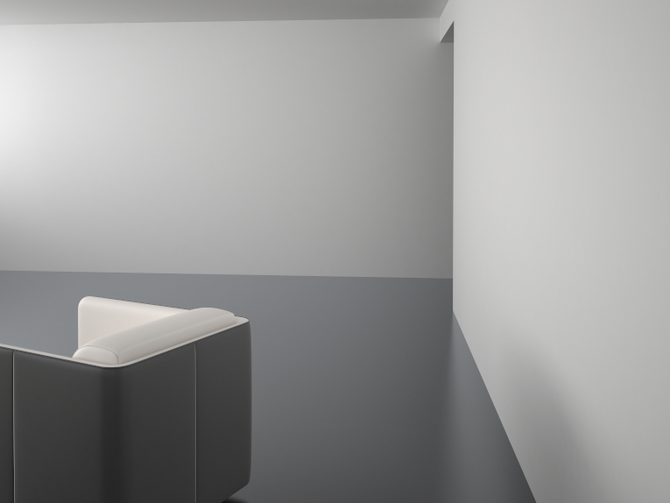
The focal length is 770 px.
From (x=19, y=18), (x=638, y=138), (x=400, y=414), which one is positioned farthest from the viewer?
(x=19, y=18)

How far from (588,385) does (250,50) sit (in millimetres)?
5824

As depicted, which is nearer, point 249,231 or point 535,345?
point 535,345

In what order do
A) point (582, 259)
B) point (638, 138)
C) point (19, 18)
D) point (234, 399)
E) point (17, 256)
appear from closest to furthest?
point (638, 138) → point (582, 259) → point (234, 399) → point (19, 18) → point (17, 256)

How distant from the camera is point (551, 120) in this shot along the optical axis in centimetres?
261

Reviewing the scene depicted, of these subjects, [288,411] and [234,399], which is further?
[288,411]

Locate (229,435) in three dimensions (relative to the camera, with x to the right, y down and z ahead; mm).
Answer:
(-379, 652, 2853)

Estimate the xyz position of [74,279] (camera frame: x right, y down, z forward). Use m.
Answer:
(-2.49, 0.26, 7.38)

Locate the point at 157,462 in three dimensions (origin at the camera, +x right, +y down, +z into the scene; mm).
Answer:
(-561, 657, 2501)

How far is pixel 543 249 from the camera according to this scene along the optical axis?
2785mm

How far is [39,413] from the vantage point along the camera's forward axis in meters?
2.47

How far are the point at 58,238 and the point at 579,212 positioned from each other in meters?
6.49

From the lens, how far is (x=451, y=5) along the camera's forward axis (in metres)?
6.05

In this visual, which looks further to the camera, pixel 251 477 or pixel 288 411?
pixel 288 411

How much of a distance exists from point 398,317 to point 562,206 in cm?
351

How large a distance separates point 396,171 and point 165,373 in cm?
521

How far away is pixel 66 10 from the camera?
6.66m

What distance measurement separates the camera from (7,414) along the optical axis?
2.55m

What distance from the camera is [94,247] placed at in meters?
7.73

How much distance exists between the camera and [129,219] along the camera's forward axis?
302 inches

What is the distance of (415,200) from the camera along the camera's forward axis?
295 inches

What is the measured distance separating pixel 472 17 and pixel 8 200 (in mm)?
5236

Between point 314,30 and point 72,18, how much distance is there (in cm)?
234
